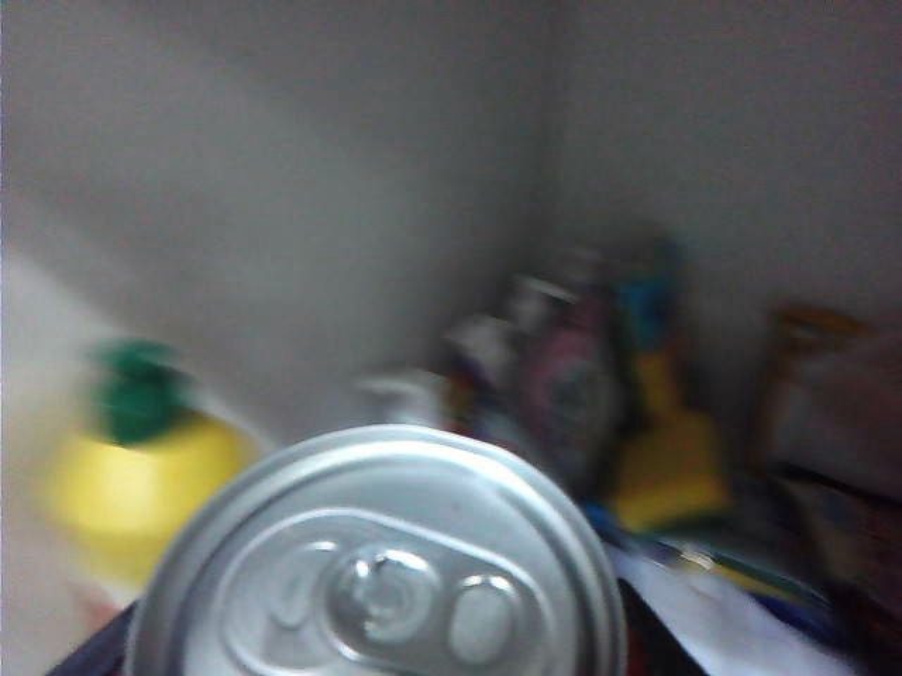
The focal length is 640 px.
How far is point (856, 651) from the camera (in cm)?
33.6
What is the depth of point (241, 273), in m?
0.271
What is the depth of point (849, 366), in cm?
44.9
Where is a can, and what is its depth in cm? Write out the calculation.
Position in the image: (384, 548)
Endpoints: (169, 550), (602, 550)
Size in pixels = 602 - 169 = 433 px
True size: about 5.8 cm
Distance from the camera = focal length * true size / size in pixels = 640 * 5.8 / 433 = 8.6 cm
